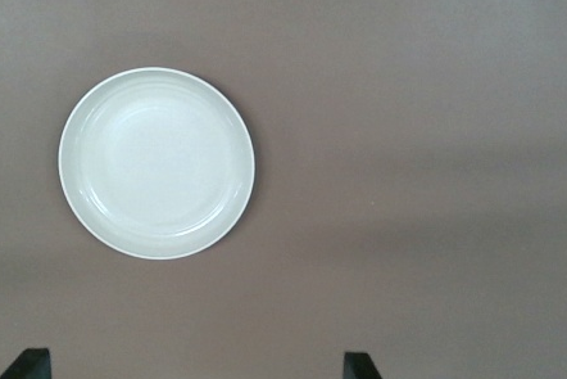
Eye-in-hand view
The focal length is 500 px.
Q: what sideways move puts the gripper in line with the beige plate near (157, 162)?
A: left 66 mm
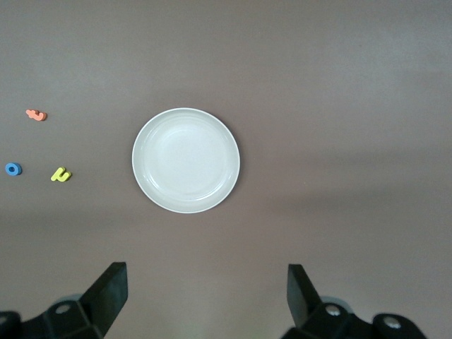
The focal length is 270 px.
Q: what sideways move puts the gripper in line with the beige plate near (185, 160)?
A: left 66 mm
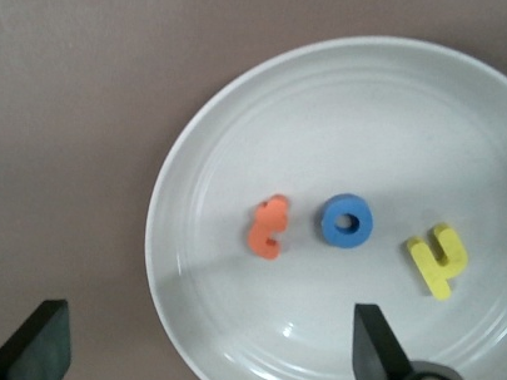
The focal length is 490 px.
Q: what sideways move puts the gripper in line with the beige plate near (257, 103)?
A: right 16 mm
